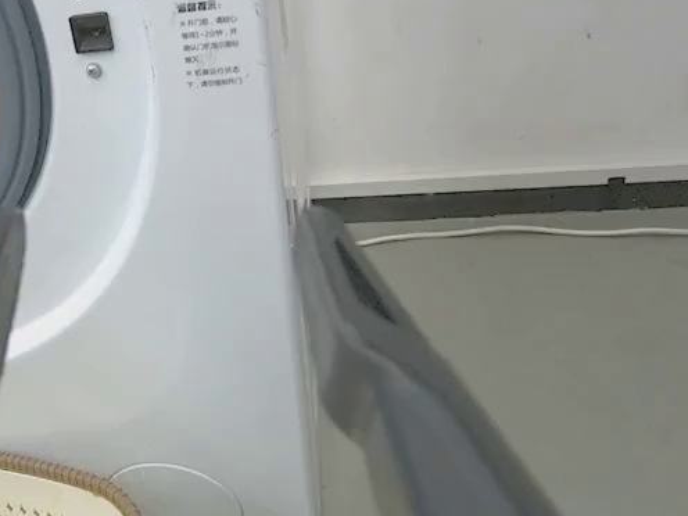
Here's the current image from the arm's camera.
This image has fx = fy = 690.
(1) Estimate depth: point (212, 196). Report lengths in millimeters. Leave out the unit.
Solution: 387
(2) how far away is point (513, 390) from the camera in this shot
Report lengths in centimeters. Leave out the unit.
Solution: 79.9
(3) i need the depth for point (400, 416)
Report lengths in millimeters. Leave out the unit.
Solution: 85
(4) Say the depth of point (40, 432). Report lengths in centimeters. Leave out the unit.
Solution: 50.8
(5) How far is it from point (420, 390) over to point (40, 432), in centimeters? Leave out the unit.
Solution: 50.2
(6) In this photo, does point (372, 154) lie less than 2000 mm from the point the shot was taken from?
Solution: yes
